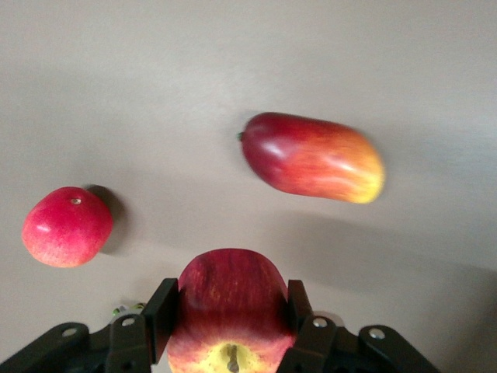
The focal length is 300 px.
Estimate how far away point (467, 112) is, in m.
0.247
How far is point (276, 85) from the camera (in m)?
0.268
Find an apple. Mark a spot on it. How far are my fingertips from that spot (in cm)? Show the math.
Where the fingertips would meet: pixel (232, 303), depth ≈ 16.4 cm
Apple: pixel (229, 299), depth ≈ 13.6 cm
Ahead = object depth - fingertip depth = 13.6 - 16.4 = -2.8 cm
Right of the fingertips ≈ 0.1 cm
Down from the fingertips ≈ -1.3 cm
Total distance = sqrt(ahead^2 + right^2 + down^2) = sqrt((-2.8)^2 + 0.1^2 + (-1.3)^2) = 3.1 cm
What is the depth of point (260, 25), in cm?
26.0
